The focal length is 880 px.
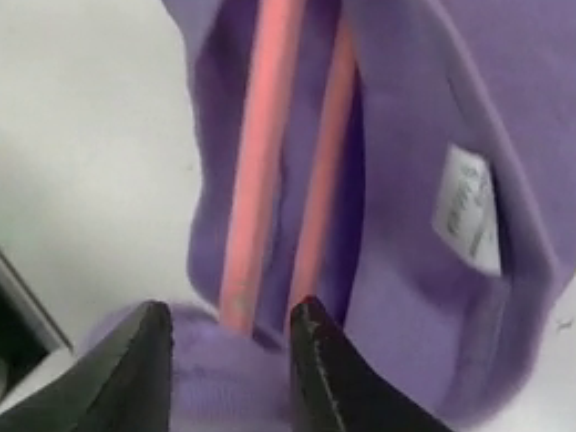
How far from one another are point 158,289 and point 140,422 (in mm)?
371

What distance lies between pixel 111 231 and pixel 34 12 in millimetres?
197

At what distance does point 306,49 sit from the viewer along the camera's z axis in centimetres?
16.8

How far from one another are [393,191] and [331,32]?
3.6 cm

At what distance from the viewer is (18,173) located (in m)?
0.551

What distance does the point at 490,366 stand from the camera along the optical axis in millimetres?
188

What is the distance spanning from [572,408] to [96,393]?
0.328 metres

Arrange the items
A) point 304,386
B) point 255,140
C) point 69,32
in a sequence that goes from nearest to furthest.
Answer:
point 304,386 < point 255,140 < point 69,32

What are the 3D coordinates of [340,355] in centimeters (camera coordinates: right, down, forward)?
(0.7, 1.8, 11.5)

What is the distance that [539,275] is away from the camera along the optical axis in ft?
0.569

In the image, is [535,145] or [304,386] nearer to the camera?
[304,386]

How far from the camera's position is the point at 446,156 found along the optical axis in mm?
169

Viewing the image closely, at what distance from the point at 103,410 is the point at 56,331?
0.416 metres

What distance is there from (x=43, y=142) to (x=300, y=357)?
467 mm

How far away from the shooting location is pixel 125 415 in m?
0.100

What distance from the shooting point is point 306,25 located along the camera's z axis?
164 millimetres

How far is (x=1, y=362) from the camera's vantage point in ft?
1.598

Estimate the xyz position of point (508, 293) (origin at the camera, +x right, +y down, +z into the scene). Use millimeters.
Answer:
(44, 16, 177)

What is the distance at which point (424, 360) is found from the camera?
19.3 centimetres

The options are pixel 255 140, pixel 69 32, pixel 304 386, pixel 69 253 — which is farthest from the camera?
pixel 69 32

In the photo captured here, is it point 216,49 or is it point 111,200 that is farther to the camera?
point 111,200

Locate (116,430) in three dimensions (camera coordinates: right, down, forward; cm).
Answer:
(-1.9, 2.3, 9.5)

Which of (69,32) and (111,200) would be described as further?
(69,32)
